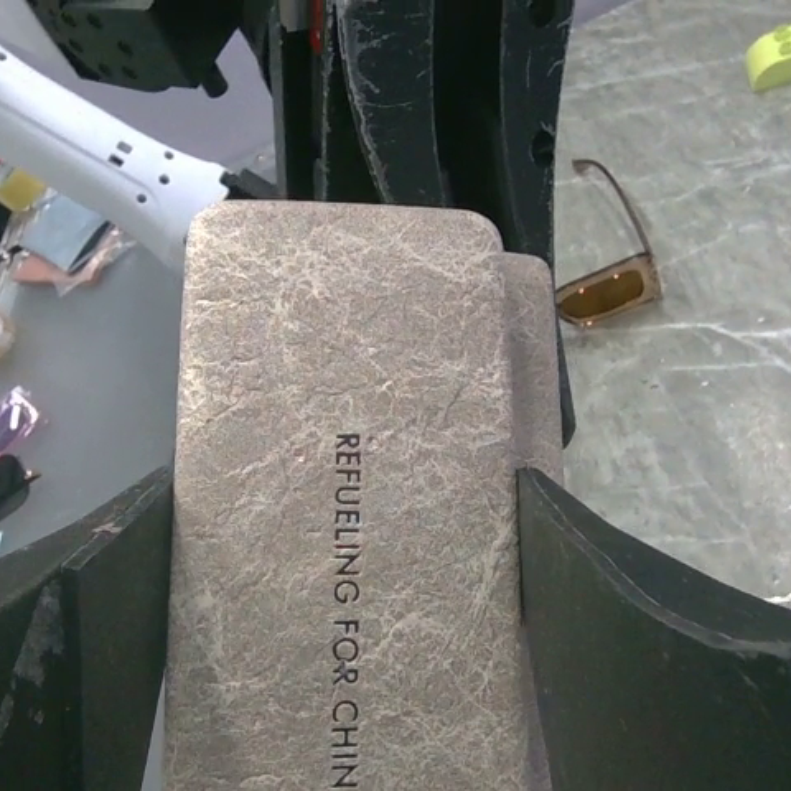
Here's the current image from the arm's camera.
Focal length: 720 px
Prompt: gripper axis vs the grey-brown textured rectangular case at pixel x=340, y=412: inside 3.1 cm? Write 1 for yes and 0 for no.
Response: 1

Prompt: the depth at the grey-brown textured rectangular case at pixel x=340, y=412? Answer in a sentence.
Response: The grey-brown textured rectangular case at pixel x=340, y=412 sits 13.9 cm from the camera.

